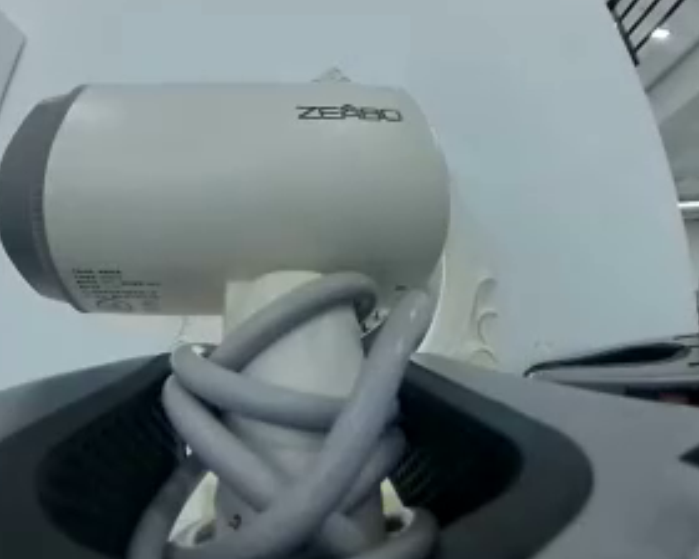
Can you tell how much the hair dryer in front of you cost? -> No, I can't tell its price from this photo.
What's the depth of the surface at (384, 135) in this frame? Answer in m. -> Around 0.098 metres.
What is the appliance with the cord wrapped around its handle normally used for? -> Drying hair.
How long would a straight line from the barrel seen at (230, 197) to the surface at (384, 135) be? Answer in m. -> Close to 0.045 metres.
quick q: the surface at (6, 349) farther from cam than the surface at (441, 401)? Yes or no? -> yes
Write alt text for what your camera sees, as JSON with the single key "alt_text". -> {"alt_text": "A pale hair dryer with a dark grey end and a grey cord wrapped around its handle, seen up close between a gripper's dark grey jaws."}
